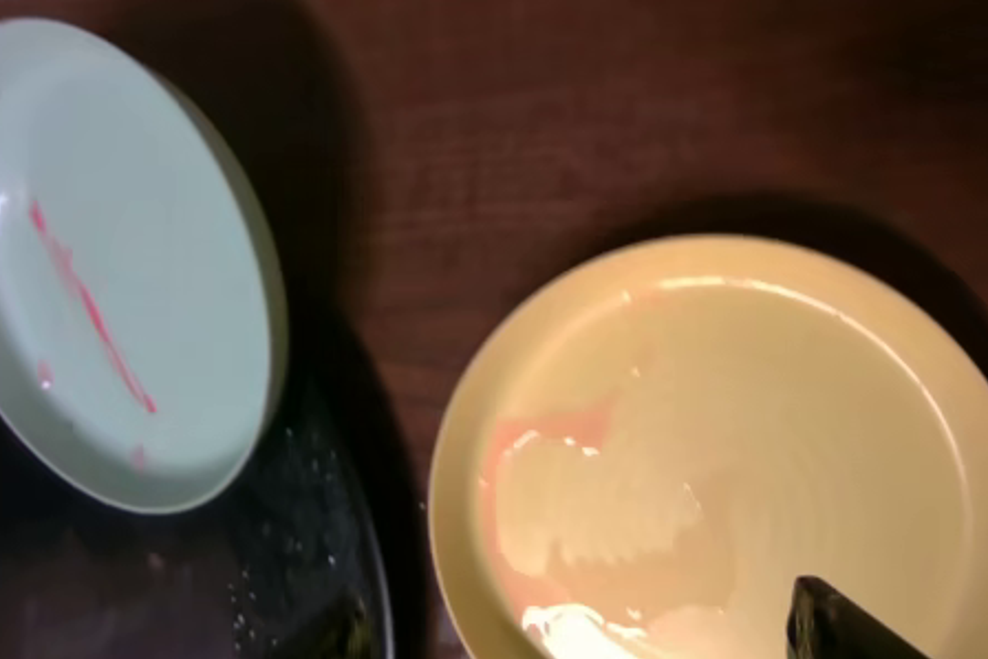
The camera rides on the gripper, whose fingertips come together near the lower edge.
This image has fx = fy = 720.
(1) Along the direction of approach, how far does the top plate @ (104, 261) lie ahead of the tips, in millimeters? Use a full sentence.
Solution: Measured along the approach axis, the fingertips are short of the top plate @ (104, 261) by 209 millimeters.
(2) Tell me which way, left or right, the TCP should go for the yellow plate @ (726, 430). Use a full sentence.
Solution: To bring the tool in line with the yellow plate @ (726, 430), nudge it right.
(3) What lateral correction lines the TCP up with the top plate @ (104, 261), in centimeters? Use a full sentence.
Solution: In the left-right direction, the top plate @ (104, 261) is displaced from the claw by 18.6 centimeters to the left.
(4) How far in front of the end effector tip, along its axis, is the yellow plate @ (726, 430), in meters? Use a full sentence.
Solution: Measured along the approach axis, the fingertips are short of the yellow plate @ (726, 430) by 0.132 meters.
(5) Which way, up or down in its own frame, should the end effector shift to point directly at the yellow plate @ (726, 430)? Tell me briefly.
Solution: Go down.
